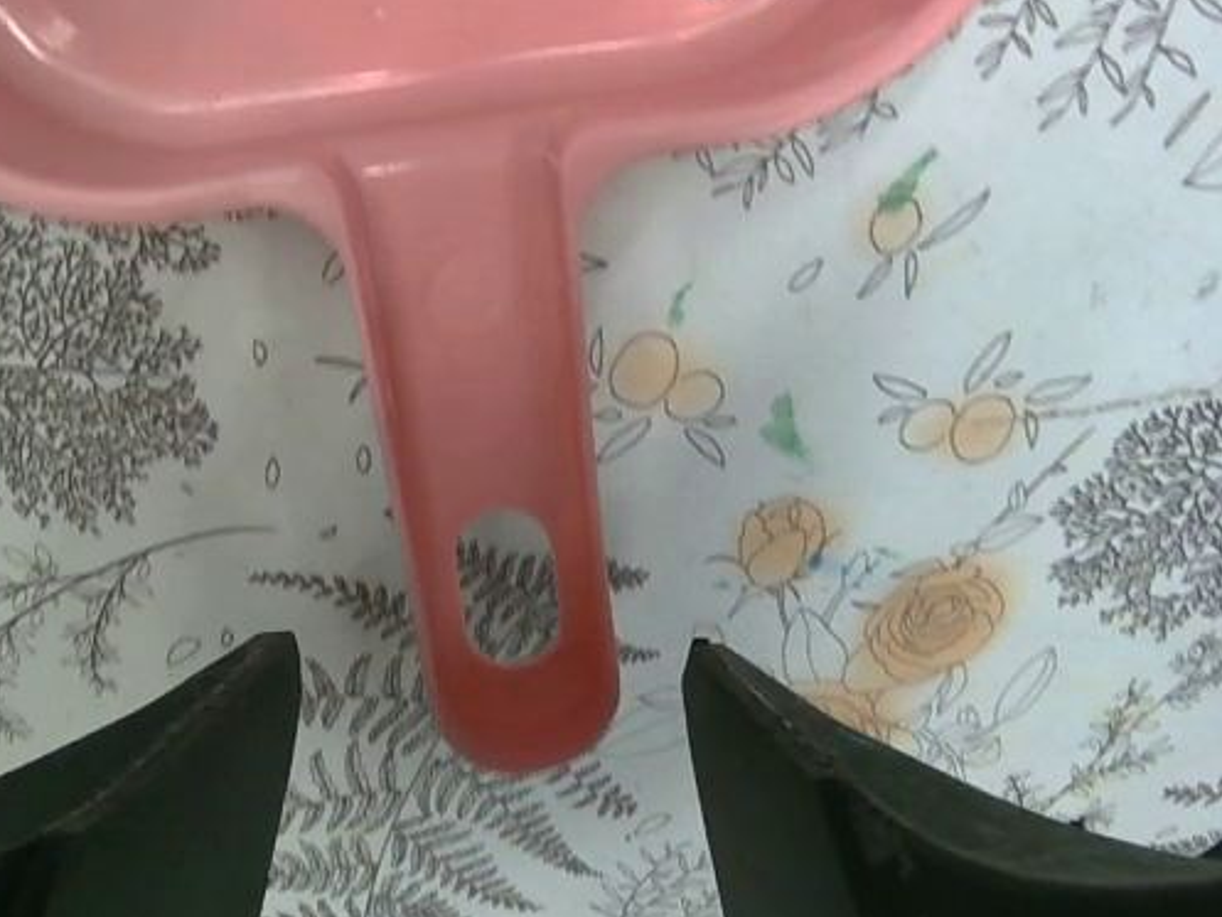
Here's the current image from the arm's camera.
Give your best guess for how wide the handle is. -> Maybe 0.024 m.
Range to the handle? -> It's roughly 0.105 m from the lens.
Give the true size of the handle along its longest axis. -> Probably 0.077 m.
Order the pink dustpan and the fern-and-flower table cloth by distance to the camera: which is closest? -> The pink dustpan is closer to the camera.
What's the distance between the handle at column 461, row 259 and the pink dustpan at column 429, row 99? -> About 0.036 m.
